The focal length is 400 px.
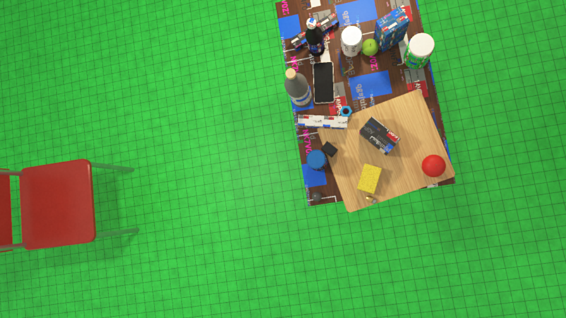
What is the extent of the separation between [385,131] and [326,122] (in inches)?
8.20

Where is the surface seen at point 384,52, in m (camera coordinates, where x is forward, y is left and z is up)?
(1.453, -0.373, 0.391)

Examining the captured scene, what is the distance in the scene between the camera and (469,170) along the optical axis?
218.3 cm

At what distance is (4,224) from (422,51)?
2085 millimetres

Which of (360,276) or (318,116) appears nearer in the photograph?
(318,116)

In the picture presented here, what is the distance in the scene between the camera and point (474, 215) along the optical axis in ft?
7.073

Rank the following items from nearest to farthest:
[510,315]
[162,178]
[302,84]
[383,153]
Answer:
[302,84] → [383,153] → [510,315] → [162,178]

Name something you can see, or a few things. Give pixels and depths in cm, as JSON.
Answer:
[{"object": "jar", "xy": [419, 51], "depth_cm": 130.3}, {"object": "can", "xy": [316, 160], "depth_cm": 133.3}, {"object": "box", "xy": [391, 29], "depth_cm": 129.9}]

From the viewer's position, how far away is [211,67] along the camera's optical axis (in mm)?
2496

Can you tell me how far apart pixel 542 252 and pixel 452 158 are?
0.664 metres

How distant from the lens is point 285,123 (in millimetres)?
2382

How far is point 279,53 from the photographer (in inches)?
95.71

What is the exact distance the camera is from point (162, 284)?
2.410 m

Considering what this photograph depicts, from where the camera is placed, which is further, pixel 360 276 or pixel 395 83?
pixel 360 276

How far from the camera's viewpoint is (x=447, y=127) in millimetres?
2224

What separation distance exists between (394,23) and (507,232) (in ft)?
4.736

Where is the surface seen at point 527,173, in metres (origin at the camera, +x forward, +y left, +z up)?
(2.133, -1.318, -0.077)

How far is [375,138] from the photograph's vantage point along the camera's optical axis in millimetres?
1353
